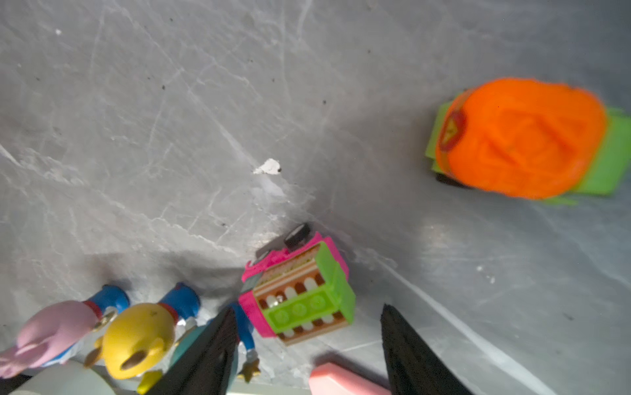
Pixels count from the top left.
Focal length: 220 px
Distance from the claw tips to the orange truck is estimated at 91 mm.
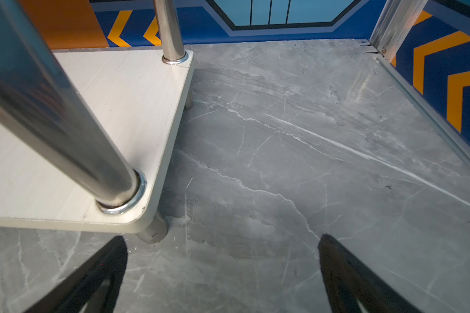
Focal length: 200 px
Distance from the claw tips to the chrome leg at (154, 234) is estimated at 84 mm.
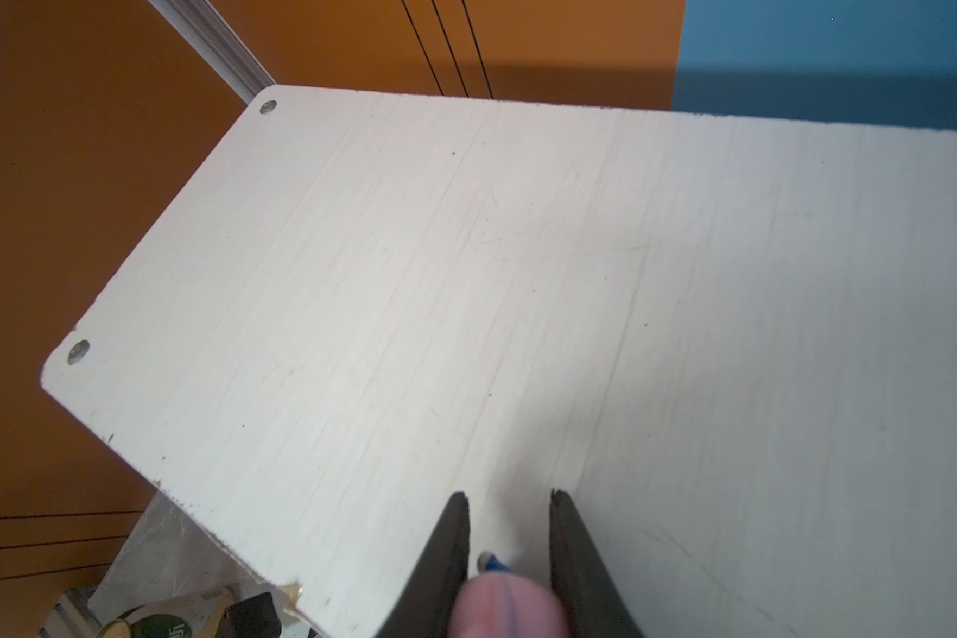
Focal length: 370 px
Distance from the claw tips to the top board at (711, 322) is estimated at 78 mm.
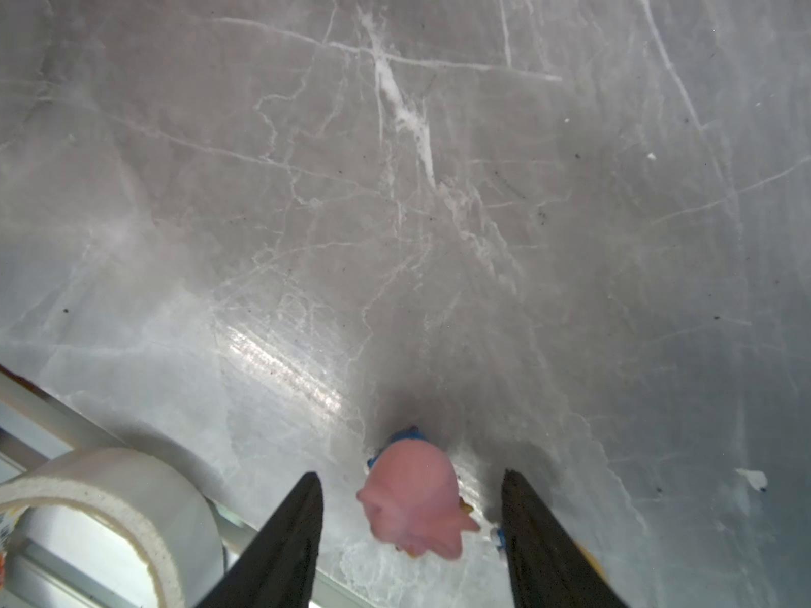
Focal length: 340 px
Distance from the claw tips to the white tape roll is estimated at 103 mm.
